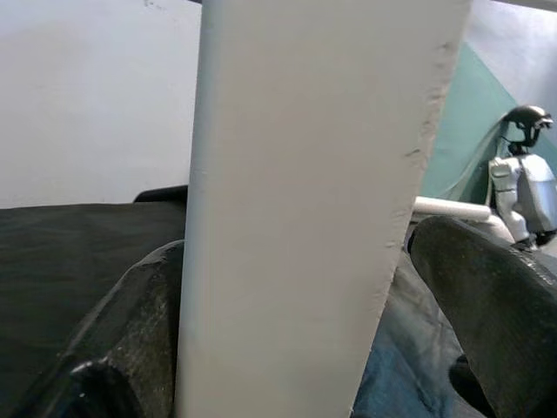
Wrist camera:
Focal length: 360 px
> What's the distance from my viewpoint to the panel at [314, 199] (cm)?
Looks like 6.3 cm.
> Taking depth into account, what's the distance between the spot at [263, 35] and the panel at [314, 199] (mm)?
I get 28 mm.
